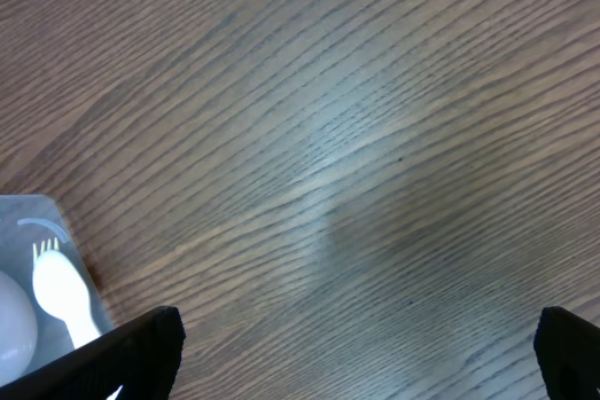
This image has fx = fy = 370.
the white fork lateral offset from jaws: left 20.3 centimeters
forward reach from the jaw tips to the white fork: 13.1 centimeters
